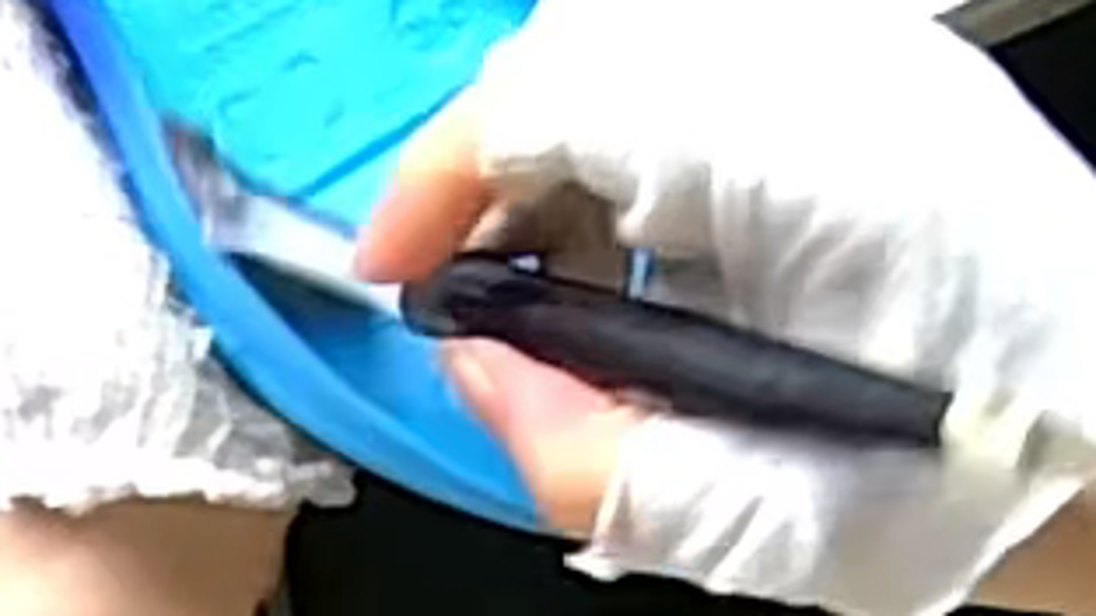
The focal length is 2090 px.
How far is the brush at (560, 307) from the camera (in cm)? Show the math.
Edge pixels: (176, 172), (944, 441)
Actual size parallel to the image plane ≈ 11.9 cm
Size in pixels = √((944 - 176)² + (441 - 172)²) = 814 px
Depth = focal length × actual size / size in pixels = 2090 × 11.9 / 814 = 30.6 cm
